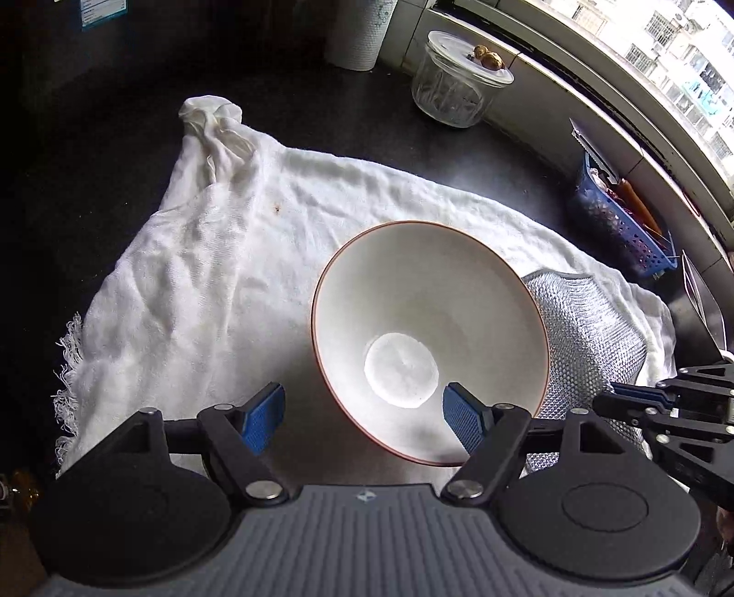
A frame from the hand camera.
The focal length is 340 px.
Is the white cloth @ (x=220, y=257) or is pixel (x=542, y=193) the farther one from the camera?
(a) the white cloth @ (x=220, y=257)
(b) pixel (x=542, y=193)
b
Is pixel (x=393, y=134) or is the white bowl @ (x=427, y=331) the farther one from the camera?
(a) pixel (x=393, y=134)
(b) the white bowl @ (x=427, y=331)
a
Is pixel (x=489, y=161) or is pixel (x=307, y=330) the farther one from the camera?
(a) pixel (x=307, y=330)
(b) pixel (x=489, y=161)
b
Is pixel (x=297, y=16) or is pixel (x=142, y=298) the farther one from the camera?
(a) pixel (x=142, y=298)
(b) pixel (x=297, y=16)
b
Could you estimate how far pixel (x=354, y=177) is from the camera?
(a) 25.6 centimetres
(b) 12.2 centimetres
a
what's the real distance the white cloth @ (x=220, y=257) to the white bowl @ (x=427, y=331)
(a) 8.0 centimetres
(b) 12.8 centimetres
b
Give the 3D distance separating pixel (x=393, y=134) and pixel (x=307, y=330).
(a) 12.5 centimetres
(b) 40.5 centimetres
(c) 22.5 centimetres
c
